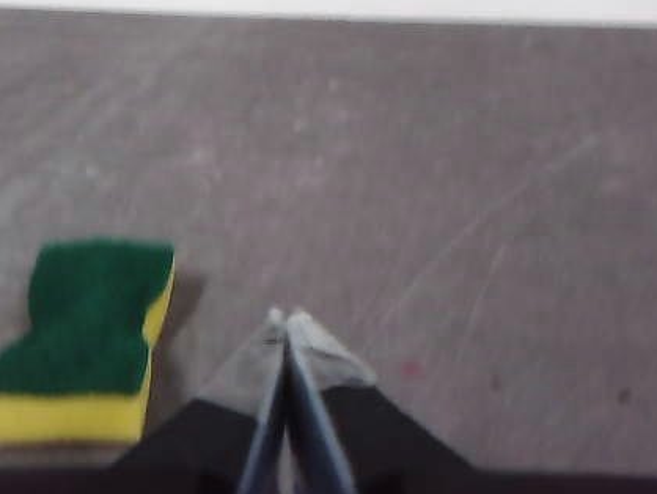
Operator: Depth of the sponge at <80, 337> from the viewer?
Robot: 0.298 metres from the camera.
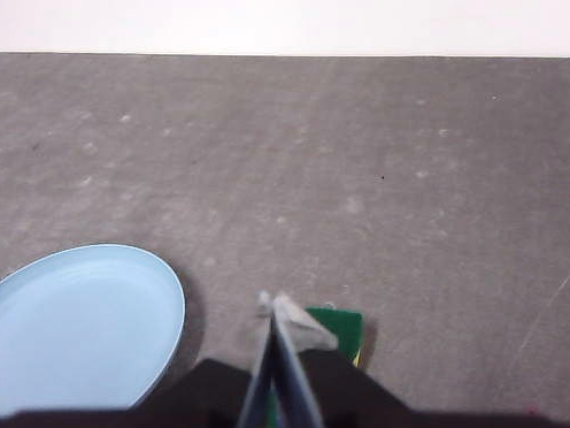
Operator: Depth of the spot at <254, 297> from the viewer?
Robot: 0.453 metres from the camera.
